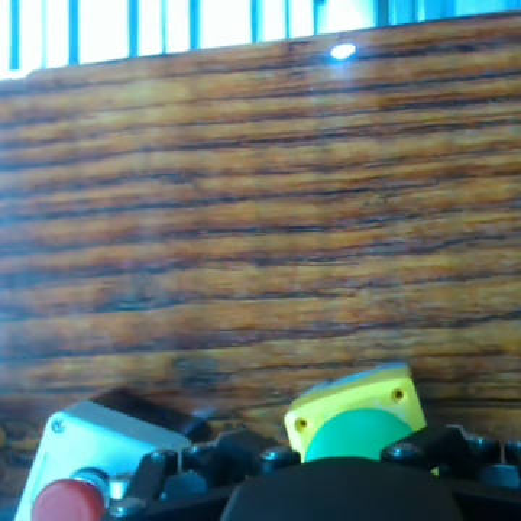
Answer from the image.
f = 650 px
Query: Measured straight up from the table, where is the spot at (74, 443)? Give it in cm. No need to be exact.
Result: The spot at (74, 443) is 7cm above the table.
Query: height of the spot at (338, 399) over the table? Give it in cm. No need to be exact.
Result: Relative to the table, the height of the spot at (338, 399) is 7cm.
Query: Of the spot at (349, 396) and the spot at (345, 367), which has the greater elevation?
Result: Of the spot at (349, 396) and the spot at (345, 367), the spot at (349, 396) is higher.
